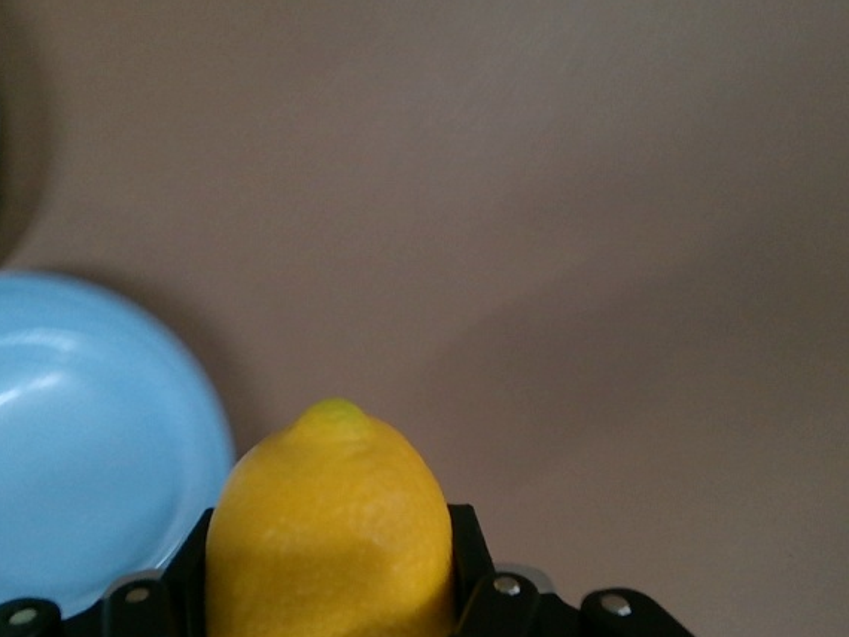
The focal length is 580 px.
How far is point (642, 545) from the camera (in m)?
0.321
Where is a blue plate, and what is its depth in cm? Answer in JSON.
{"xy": [66, 448], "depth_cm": 28.0}
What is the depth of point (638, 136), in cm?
30.2
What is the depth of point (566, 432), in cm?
31.3
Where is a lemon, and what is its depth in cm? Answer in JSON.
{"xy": [331, 533], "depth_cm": 11.5}
